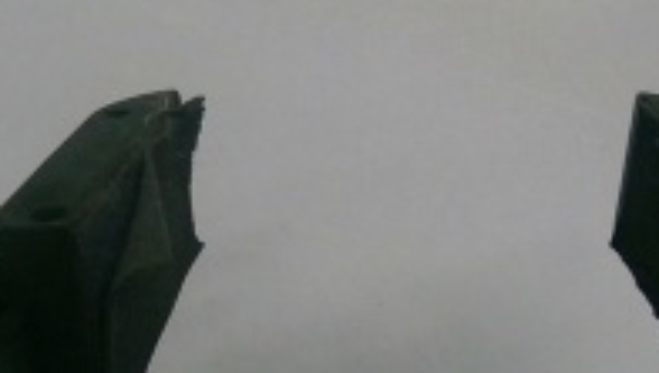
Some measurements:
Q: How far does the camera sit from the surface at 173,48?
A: The distance between the lens and the surface at 173,48 is 8.0 inches.
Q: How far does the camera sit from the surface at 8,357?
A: The distance between the lens and the surface at 8,357 is 2.9 inches.
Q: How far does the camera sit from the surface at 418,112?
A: The distance between the lens and the surface at 418,112 is 7.7 inches.
